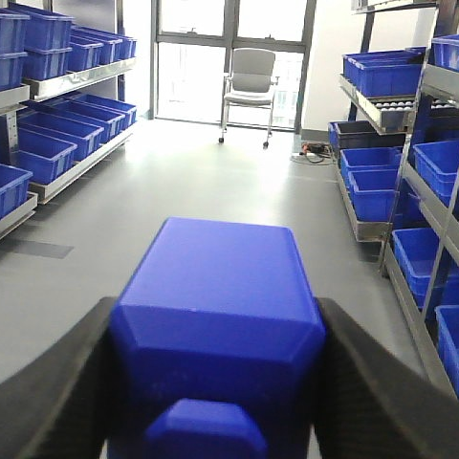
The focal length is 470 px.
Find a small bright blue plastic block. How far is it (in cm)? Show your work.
Location: (219, 306)
Endpoints: (111, 338), (324, 338)
Apparent span = 324 − 111 = 213 px
Physical span ≈ 4.7 cm
Depth = focal length × physical span ÷ apparent span = 470 × 4.7 ÷ 213 = 10.4 cm
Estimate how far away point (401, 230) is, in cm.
207.0
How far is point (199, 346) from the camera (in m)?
0.09
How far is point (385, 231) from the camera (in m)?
2.29
